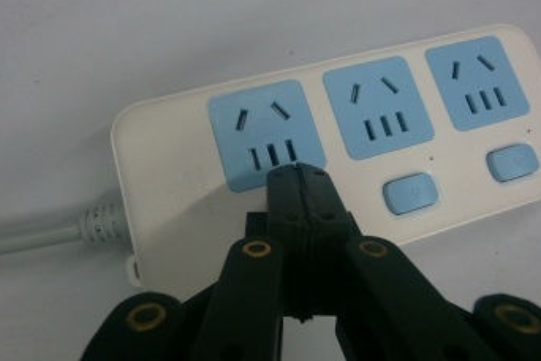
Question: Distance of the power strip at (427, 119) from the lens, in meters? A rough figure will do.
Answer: 0.12 meters.

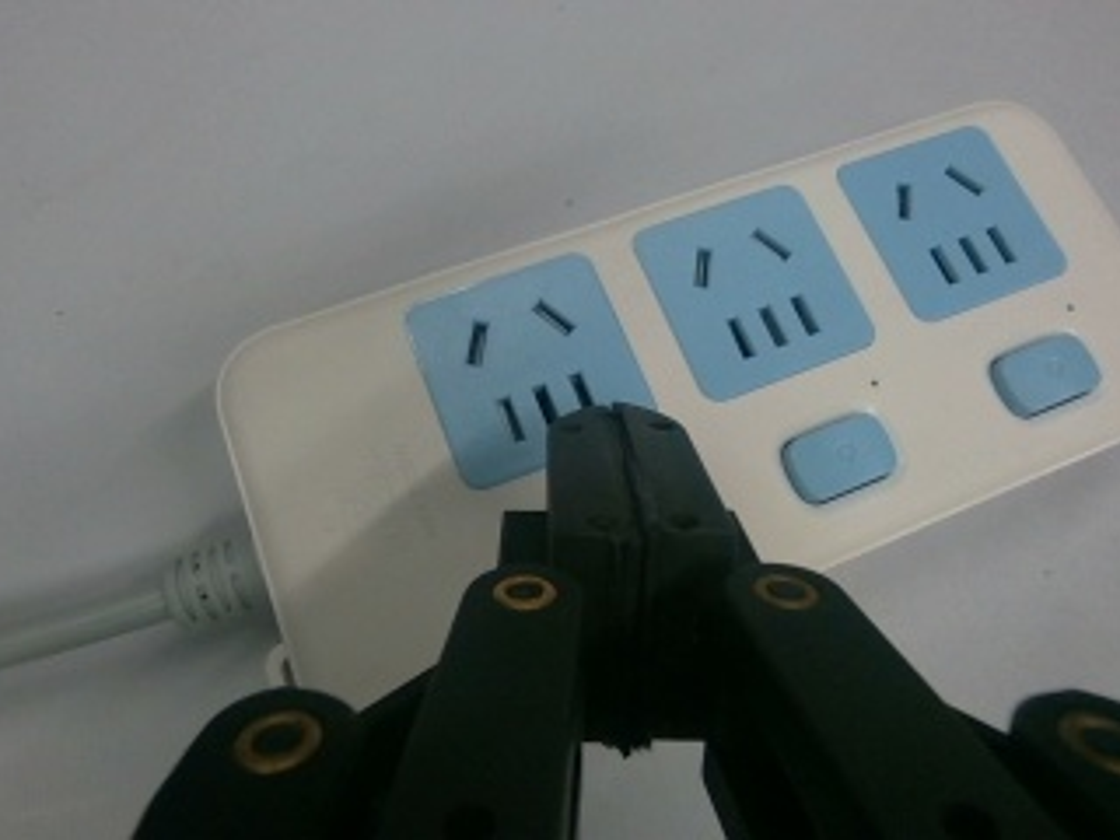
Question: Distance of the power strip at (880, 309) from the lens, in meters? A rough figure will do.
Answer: 0.13 meters.

